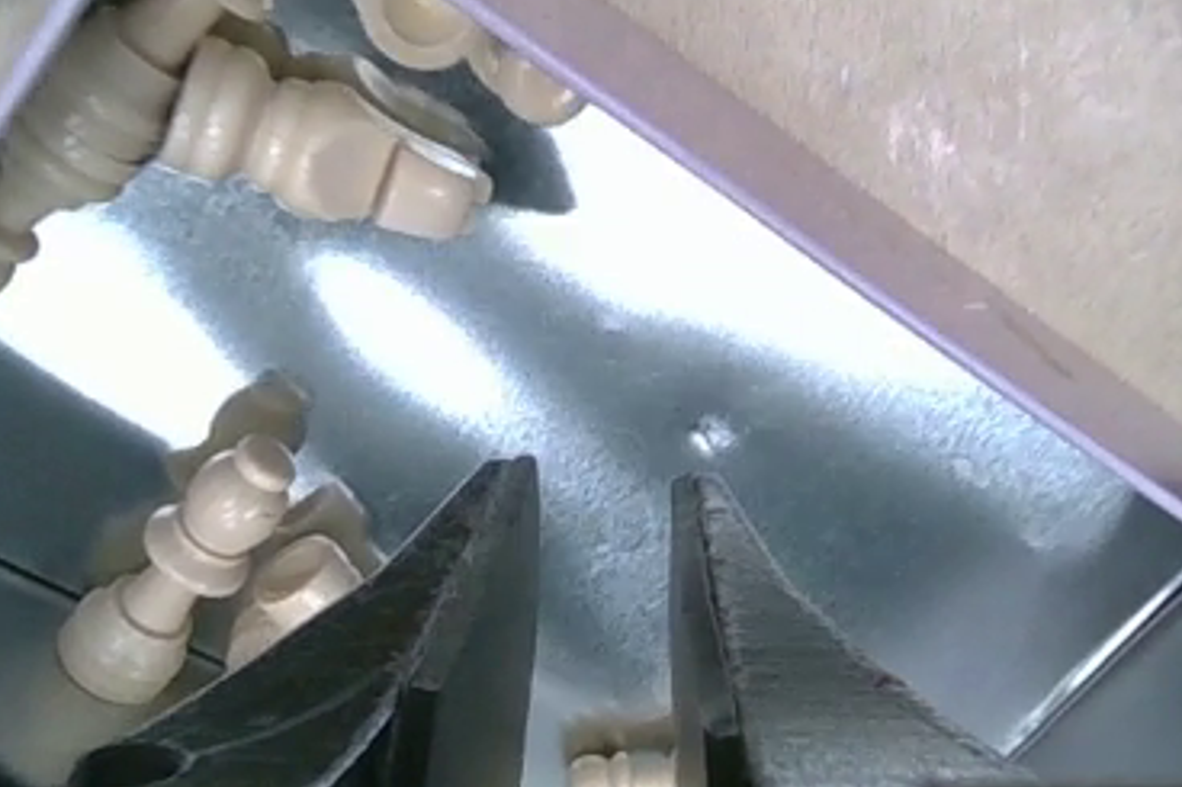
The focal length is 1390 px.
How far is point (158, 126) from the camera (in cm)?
15.8
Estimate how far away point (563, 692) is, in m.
0.223
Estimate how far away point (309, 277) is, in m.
0.186
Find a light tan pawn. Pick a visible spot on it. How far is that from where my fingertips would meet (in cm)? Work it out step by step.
Where the fingertips would meet: pixel (604, 493), depth ≈ 14.8 cm
Light tan pawn: pixel (130, 624), depth ≈ 18.7 cm
Forward = object depth - fingertip depth = 18.7 - 14.8 = 3.9 cm
Right of the fingertips ≈ -6.6 cm
Down from the fingertips ≈ 2.4 cm
Distance = √(forward² + right² + down²) = √(3.9² + (-6.6)² + 2.4²) = 8.0 cm
